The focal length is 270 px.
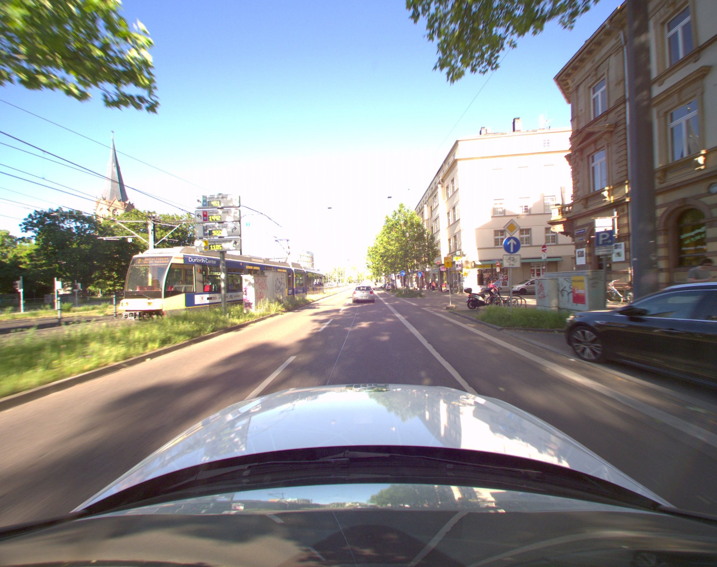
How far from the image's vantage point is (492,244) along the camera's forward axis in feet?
97.2

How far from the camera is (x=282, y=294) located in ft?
51.7

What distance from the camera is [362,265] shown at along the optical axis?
201 ft

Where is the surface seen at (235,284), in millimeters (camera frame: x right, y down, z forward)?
(-7138, 153, 14972)

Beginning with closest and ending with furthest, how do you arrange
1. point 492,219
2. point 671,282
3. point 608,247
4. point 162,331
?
point 671,282
point 162,331
point 608,247
point 492,219

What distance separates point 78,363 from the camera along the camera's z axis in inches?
177

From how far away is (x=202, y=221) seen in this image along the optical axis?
35.4ft

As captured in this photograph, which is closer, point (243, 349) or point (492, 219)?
point (243, 349)

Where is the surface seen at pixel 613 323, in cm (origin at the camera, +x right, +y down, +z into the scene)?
(407, 66, 435)

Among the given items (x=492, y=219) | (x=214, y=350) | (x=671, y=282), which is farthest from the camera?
(x=492, y=219)

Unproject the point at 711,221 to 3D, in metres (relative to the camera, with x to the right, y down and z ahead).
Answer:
(12.45, -2.11, 9.61)

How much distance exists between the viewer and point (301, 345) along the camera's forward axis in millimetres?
6520

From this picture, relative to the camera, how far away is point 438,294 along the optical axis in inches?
1239

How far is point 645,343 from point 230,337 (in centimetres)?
885

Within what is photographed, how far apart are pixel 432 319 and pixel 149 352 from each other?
30.0 feet

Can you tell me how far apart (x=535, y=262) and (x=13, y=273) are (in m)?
65.2

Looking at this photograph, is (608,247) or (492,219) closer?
(608,247)

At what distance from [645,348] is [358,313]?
1079 cm

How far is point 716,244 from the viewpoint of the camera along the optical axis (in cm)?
948

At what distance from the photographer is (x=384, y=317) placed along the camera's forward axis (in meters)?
11.6

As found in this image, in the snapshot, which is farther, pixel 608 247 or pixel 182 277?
pixel 182 277

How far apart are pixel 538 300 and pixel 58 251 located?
181 feet

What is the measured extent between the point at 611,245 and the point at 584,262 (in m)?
9.77
